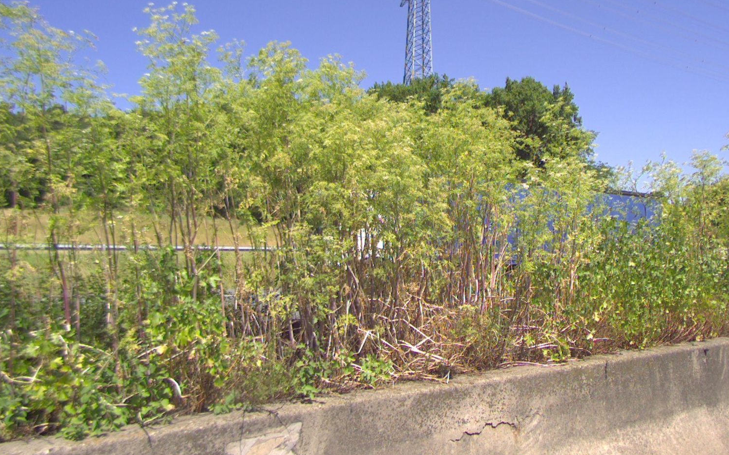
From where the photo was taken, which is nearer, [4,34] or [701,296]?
[4,34]

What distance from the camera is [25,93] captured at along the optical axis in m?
1.83

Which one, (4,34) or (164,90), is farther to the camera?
(164,90)

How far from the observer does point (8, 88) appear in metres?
2.13

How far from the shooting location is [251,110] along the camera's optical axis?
2.78 metres

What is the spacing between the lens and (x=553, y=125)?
3461 millimetres

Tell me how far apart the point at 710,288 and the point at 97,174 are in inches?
175

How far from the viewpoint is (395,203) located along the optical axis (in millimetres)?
2500

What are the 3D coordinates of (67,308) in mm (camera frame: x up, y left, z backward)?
(-475, 1797, -3033)

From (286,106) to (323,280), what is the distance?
1211 mm

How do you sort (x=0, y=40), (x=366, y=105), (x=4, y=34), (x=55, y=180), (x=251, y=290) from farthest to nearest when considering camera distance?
(x=366, y=105) > (x=251, y=290) > (x=55, y=180) > (x=4, y=34) > (x=0, y=40)

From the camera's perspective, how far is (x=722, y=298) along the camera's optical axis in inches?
150

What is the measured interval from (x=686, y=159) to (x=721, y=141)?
99 centimetres

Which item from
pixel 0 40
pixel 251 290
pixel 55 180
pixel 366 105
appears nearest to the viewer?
pixel 0 40

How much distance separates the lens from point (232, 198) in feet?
7.55

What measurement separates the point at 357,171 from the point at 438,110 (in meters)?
0.92

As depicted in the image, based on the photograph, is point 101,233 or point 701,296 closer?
point 101,233

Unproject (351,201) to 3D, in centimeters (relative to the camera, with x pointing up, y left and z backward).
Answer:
(13, 6, -239)

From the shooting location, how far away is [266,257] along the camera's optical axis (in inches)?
105

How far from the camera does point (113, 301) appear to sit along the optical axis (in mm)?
2920

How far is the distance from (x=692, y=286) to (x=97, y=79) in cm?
382

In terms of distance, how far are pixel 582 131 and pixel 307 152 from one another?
1998 millimetres

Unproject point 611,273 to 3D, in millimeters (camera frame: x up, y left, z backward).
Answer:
(-308, -1717, -3234)
